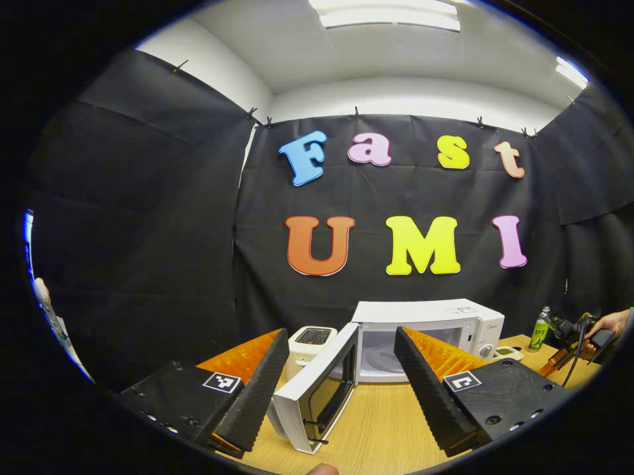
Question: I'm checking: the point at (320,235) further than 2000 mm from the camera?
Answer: No

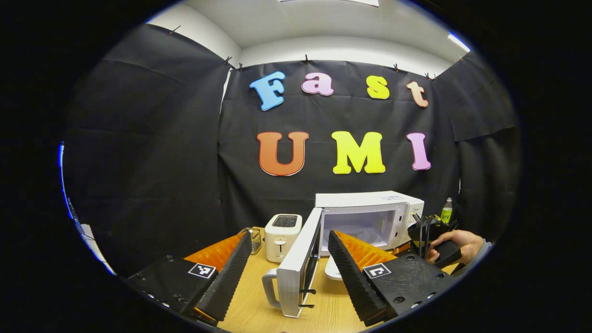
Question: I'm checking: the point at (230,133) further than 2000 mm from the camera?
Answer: No

